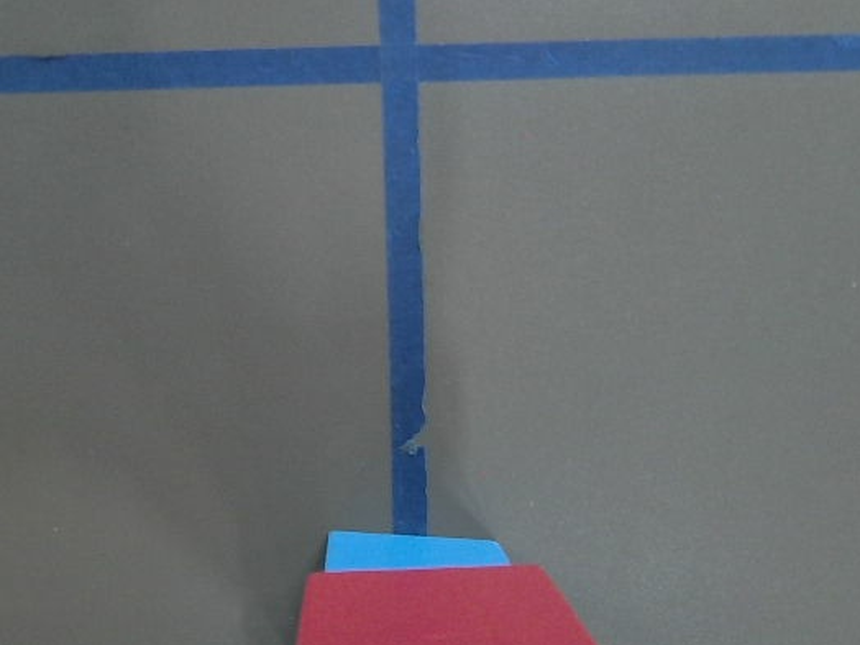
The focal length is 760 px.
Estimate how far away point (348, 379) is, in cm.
21.1
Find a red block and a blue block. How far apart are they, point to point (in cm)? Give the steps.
Red block: at (445, 634), depth: about 13.3 cm
Blue block: at (411, 552), depth: about 20.6 cm
Difference across the image: about 0.9 cm
Depth difference = 20.6 - 13.3 = 7.3 cm
Total distance = sqrt(difference across the image^2 + depth difference^2) = sqrt(0.9^2 + 7.3^2) = 7.4 cm
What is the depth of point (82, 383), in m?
0.210
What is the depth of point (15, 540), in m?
0.212
